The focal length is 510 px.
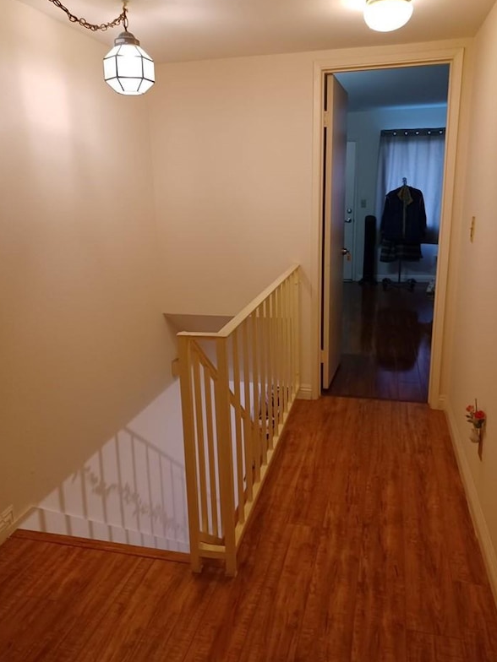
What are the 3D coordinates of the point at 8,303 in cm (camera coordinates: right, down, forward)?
(-108, -12, 232)

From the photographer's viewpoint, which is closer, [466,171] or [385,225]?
[466,171]

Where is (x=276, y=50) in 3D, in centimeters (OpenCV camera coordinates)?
(17, -171, 312)

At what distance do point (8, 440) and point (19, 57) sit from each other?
5.65 ft

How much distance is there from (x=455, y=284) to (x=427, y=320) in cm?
258

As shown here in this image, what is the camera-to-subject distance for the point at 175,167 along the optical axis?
3623 mm

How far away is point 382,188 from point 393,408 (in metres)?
4.79

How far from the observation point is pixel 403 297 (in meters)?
6.82

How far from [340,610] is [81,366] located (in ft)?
6.09

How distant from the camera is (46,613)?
1839 millimetres

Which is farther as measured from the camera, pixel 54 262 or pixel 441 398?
pixel 441 398

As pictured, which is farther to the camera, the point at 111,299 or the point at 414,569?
the point at 111,299

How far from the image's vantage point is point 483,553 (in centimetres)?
206

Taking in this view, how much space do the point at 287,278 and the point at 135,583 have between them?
1.92 metres

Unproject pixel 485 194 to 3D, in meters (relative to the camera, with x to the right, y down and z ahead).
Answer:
(1.11, -0.64, 2.39)

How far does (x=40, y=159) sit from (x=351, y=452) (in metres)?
2.27

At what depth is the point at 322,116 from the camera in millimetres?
3287

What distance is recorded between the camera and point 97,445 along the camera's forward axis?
312 cm

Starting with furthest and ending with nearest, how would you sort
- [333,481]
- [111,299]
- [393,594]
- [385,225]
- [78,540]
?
[385,225] > [111,299] > [333,481] > [78,540] > [393,594]

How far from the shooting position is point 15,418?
2371 mm

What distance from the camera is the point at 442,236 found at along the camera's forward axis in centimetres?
323

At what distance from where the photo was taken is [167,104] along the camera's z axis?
350 cm

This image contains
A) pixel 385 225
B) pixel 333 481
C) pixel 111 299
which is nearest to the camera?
pixel 333 481
